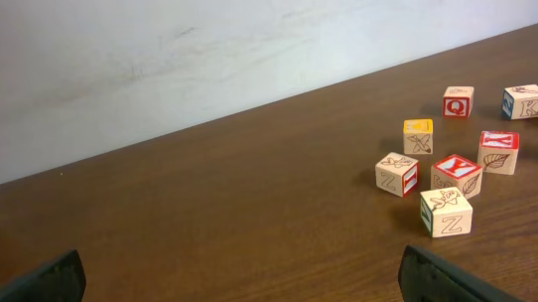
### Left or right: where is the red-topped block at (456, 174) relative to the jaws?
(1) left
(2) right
(2) right

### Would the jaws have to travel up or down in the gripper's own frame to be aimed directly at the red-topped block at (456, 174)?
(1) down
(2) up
(1) down

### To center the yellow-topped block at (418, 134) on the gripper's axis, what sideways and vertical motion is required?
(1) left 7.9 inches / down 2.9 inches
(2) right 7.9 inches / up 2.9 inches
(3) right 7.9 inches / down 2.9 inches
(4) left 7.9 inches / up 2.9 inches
(3) right 7.9 inches / down 2.9 inches

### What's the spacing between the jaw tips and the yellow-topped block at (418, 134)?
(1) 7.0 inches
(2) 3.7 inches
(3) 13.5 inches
(3) 13.5 inches

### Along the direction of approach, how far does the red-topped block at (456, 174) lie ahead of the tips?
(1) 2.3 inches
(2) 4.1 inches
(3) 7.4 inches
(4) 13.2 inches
(3) 7.4 inches

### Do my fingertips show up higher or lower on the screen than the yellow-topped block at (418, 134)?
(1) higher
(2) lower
(2) lower

